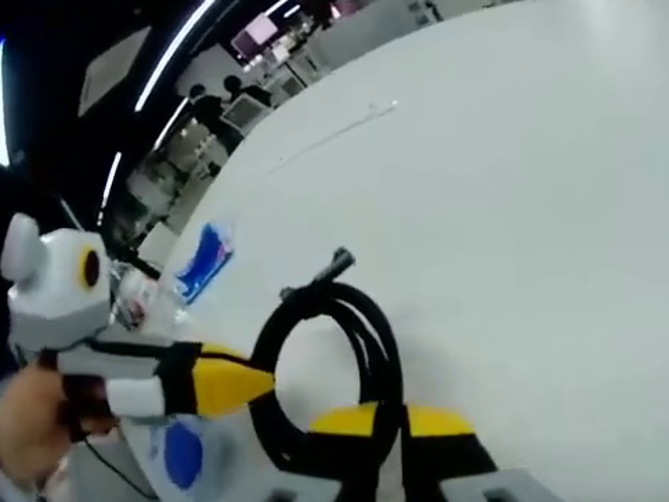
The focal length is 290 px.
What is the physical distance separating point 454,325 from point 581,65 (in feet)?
1.099

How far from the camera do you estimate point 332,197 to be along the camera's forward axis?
1.020ft

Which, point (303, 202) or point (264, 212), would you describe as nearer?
point (303, 202)

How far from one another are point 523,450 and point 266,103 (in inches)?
124.15

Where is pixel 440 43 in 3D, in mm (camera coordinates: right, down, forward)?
(195, -448, 469)

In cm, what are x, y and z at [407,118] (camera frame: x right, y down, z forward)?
(8.2, -16.4, 32.0)

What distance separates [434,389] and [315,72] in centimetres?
396.7

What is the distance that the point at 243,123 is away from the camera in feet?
8.998

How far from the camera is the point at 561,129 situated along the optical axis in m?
0.164

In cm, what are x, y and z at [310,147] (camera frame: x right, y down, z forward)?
(-4.5, -17.4, 46.7)

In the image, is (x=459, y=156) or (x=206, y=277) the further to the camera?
(x=206, y=277)

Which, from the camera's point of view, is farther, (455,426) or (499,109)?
(499,109)

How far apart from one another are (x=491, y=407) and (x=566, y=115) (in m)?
0.238

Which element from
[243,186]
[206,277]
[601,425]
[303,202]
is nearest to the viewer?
[601,425]

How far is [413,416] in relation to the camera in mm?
83

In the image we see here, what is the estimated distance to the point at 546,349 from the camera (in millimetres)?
103

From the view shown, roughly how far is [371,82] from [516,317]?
0.545 metres

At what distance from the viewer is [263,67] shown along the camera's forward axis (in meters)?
3.098

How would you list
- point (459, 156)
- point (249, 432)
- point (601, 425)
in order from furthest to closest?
point (459, 156) → point (249, 432) → point (601, 425)

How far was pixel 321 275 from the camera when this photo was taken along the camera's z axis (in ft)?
0.563

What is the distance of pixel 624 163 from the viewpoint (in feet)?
0.373

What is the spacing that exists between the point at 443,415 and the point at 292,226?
0.908ft

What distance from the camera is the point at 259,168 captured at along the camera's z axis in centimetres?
60.8
